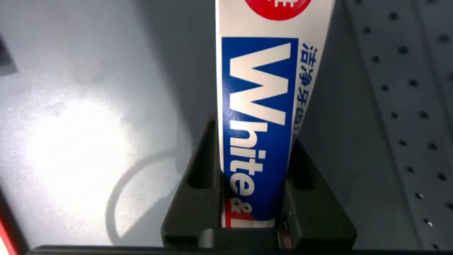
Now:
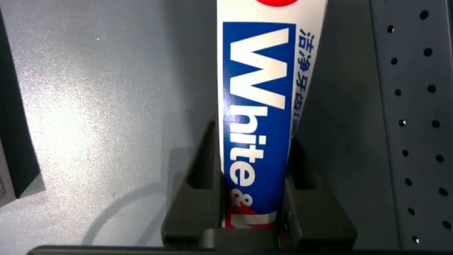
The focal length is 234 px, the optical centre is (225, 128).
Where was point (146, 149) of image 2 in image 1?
[99, 23]
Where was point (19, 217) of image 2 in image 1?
[0, 87]
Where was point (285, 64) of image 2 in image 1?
moved
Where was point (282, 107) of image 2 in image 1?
moved
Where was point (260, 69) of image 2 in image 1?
moved
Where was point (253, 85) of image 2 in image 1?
moved
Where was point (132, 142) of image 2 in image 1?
[85, 18]
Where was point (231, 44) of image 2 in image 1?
moved
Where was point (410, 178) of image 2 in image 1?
[368, 27]
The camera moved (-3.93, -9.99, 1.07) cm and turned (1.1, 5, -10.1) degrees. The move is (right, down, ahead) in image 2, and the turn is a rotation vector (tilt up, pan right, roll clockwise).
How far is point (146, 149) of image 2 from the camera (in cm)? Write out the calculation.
Match in image 1: (99, 23)
Lens distortion: small
Corrected for the turn = (99, 23) rotated by (-1.1, -5, 10.1) degrees = (94, 0)
Shift in y = 0 - 149 = -149 px
Pixels from centre = 0 - 128 = -128 px
Depth = (focal length × move down - pixels from centre × move ahead) / shift = (234 × (-9.99) - (-128) × 1.07) / (-149) = (-2337.66 - (-136.96)) / (-149) = -2200.7 / (-149) = 14.8 cm
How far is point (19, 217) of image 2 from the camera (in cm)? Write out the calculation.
Match in image 1: (0, 87)
Lens distortion: small
Corrected for the turn = (0, 87) rotated by (-1.1, -5, 10.1) degrees = (-30, 44)
Shift in y = 44 - 217 = -173 px
Pixels from centre = 44 - 128 = -84 px
Depth = (focal length × move down - pixels from centre × move ahead) / shift = (234 × (-9.99) - (-84) × 1.07) / (-173) = (-2337.66 - (-89.88)) / (-173) = -2247.78 / (-173) = 13.0 cm
